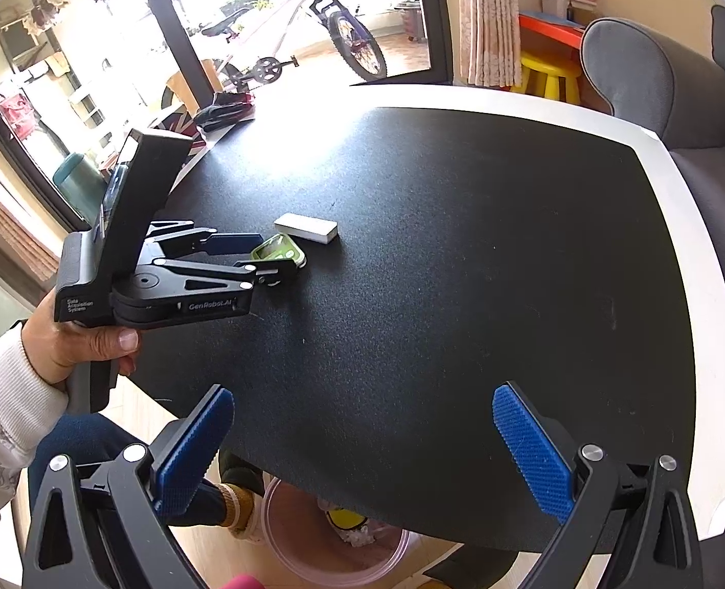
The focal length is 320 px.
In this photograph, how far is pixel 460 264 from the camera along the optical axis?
0.741 feet

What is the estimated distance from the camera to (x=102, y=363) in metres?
0.156

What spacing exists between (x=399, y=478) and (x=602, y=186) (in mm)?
324

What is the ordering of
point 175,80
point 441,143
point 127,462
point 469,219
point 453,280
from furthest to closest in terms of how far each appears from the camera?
point 175,80 → point 441,143 → point 469,219 → point 453,280 → point 127,462

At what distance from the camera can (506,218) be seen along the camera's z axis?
0.788 feet

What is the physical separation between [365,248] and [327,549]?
0.539 m

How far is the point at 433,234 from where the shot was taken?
24.6 centimetres

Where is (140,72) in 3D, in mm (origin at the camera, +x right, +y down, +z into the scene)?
(-1996, -2014, 1751)

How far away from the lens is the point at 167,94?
115.3 centimetres

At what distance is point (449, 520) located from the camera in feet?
0.451

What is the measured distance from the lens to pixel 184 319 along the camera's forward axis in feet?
0.501

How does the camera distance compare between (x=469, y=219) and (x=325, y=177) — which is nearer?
(x=469, y=219)

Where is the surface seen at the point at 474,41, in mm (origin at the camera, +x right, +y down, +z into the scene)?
(440, -995, 875)

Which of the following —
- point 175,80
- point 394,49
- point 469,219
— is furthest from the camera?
point 394,49

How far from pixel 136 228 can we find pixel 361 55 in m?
1.680

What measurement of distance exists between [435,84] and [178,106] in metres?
1.310

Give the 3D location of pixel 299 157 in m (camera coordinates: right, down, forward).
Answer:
(-0.077, -0.169, 0.356)

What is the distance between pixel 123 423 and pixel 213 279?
95.2cm

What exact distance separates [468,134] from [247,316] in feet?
1.003

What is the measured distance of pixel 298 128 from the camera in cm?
40.3

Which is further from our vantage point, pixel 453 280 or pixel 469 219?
pixel 469 219

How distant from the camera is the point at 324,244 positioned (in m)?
0.264

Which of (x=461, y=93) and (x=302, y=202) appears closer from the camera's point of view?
(x=302, y=202)
